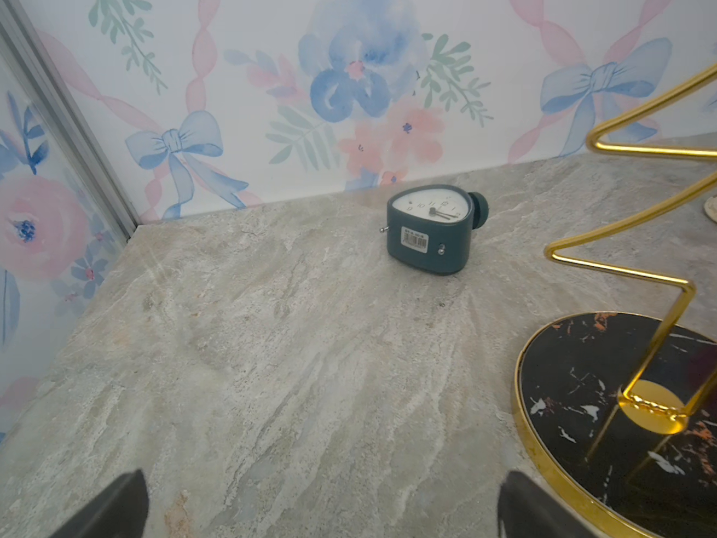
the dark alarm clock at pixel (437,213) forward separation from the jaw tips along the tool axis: 29.6 centimetres
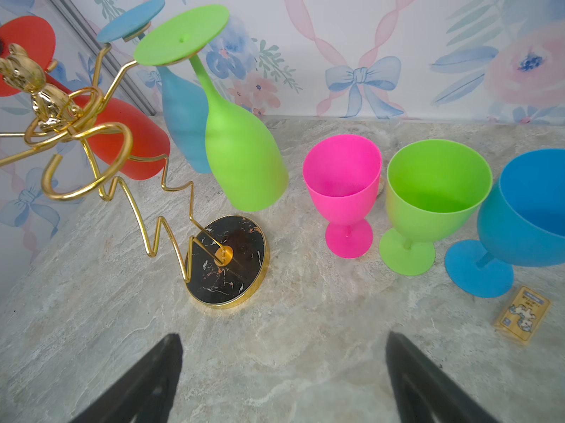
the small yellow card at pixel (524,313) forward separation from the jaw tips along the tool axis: 12.9 centimetres
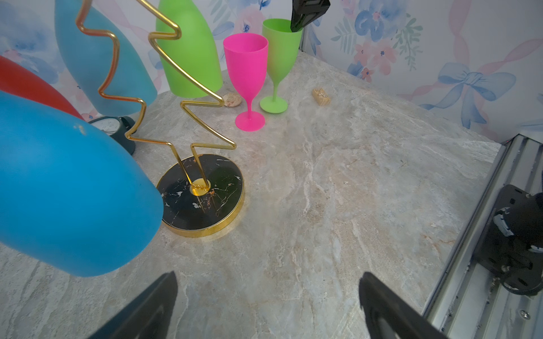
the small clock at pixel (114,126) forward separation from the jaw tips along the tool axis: 32.7 centimetres
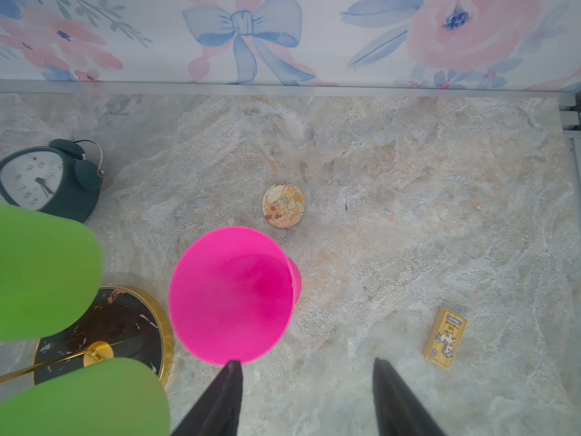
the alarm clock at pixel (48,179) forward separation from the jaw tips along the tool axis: 23.7 centimetres
